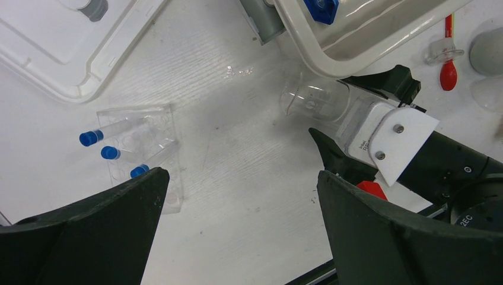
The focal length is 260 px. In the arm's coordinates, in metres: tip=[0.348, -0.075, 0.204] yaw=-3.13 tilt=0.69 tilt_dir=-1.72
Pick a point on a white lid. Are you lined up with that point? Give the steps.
White lid: pixel (63, 50)
Spot straight below the gripper: (228, 129)
Gap right in the picture ≈ -0.188 m
Gap up in the picture ≈ 0.095 m
Picture right, in the arm's axes = (cos(yaw), sin(yaw)) = (cos(-3.13), sin(-3.13)) = (-1.000, -0.012)
Picture up, in the arm's axes = (-sin(yaw), cos(yaw)) = (0.012, -1.000)
Move = gap right * picture right + gap up * picture up = -0.188 * (-1.000, -0.012) + 0.095 * (0.012, -1.000) = (0.189, -0.093) m
Target = tip + move = (0.348, -0.075) + (0.189, -0.093) = (0.537, -0.168) m
Distance to move = sqrt(0.189^2 + (-0.093)^2) = 0.211 m
Lined up (within 0.02 m)? 0.211 >= 0.02, so no
